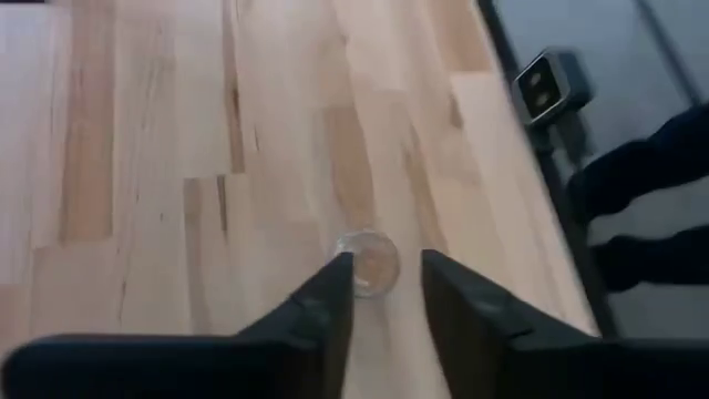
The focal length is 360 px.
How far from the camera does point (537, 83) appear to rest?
283mm

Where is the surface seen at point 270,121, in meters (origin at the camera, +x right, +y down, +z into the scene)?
(-0.065, -0.061, 0.271)

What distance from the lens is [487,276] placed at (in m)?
0.260

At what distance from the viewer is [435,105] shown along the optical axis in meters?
0.299

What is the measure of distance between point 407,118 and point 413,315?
0.152m

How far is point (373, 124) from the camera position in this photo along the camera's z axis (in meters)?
0.284

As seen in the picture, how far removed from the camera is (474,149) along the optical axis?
0.956 feet

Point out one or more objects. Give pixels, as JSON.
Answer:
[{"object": "jar", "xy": [371, 264]}]

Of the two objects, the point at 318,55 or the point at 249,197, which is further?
the point at 318,55

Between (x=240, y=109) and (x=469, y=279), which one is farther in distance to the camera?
(x=240, y=109)

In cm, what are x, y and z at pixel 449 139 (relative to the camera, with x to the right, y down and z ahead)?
(7.5, -5.1, 29.1)

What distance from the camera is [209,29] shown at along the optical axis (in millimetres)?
287

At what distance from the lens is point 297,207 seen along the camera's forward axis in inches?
9.96

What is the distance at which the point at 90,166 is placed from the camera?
0.239 m

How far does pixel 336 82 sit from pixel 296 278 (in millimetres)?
158

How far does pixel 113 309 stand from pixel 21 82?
17.6 cm

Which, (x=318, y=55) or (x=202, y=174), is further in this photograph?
(x=318, y=55)

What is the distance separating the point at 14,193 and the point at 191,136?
0.111m
